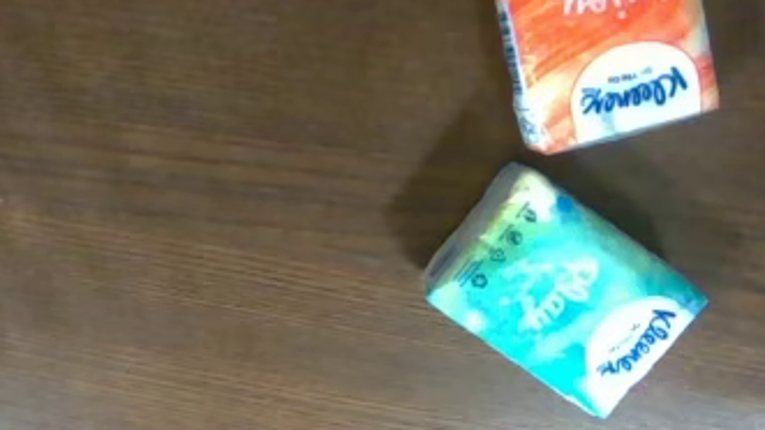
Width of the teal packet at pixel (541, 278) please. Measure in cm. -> Looks like 5.2 cm.
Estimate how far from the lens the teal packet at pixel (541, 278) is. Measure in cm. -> 23.5 cm, roughly.
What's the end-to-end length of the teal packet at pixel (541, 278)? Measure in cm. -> I'd guess 7.5 cm.
